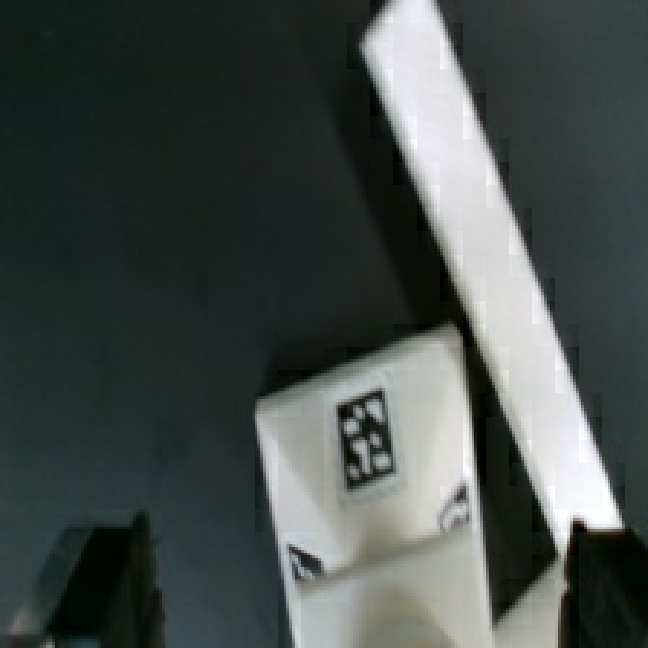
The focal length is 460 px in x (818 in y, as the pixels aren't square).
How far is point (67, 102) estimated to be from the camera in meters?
0.177

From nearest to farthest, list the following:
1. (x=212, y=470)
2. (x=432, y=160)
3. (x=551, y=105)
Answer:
(x=432, y=160)
(x=551, y=105)
(x=212, y=470)

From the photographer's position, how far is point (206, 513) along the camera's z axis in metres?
0.203

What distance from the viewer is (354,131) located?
179 mm

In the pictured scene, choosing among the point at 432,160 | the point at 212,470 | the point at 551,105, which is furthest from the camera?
the point at 212,470

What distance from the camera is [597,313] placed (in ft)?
0.624

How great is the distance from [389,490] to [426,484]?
1.5 cm

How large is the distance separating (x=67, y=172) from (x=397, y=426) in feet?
0.464

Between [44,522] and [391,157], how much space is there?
0.175m

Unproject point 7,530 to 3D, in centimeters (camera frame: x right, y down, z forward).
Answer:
(-14.4, 5.3, 20.4)

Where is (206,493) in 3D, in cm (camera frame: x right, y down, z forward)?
(-5.4, 4.3, 20.1)

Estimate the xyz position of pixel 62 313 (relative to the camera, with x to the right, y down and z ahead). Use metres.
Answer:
(-0.110, -0.001, 0.189)

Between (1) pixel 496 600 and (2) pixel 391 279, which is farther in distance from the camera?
(1) pixel 496 600

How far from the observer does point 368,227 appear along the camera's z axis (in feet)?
0.605

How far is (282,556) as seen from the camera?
0.625 feet

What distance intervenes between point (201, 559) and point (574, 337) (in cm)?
17.0

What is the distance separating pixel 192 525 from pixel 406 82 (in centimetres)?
13.9

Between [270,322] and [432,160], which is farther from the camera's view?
[270,322]

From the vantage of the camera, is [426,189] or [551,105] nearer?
[426,189]

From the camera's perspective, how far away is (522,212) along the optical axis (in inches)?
7.24

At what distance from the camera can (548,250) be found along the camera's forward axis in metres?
0.186

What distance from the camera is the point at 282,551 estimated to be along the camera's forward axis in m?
0.190

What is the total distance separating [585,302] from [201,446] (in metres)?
0.165
